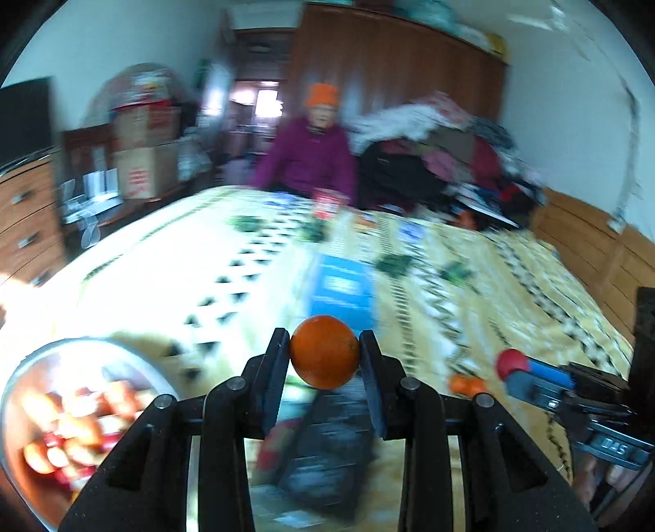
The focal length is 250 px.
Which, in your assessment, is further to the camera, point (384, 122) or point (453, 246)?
point (384, 122)

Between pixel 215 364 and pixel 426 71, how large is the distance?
239.6 centimetres

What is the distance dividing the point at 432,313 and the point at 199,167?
77.72 inches

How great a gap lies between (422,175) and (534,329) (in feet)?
3.809

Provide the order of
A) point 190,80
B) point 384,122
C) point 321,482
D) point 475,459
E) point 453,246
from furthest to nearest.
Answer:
point 190,80 → point 384,122 → point 453,246 → point 321,482 → point 475,459

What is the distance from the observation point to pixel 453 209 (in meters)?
1.463

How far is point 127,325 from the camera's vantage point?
33.8 cm

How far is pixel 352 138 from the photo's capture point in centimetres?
145.5

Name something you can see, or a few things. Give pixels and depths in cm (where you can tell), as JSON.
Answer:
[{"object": "purple jacket", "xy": [312, 158], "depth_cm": 134.6}, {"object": "yellow patterned bedspread", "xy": [511, 295], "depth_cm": 77.9}, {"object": "dark box", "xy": [327, 446], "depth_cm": 15.9}, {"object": "glass bowl", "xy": [24, 381]}, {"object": "blue box", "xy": [342, 286], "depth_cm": 34.5}, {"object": "wooden headboard", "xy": [593, 245]}]

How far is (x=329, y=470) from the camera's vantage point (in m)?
0.139

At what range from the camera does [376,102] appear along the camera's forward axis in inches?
66.22

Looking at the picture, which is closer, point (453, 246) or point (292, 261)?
point (292, 261)

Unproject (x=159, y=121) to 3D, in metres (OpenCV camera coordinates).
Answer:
(-1.100, -0.989, 1.149)

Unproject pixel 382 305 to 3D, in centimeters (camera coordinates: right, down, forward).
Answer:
(12.8, 7.5, 56.9)

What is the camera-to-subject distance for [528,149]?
1.260 metres

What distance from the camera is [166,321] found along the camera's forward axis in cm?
37.9

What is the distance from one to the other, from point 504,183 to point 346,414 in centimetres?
173.2

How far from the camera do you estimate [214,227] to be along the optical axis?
2.452ft
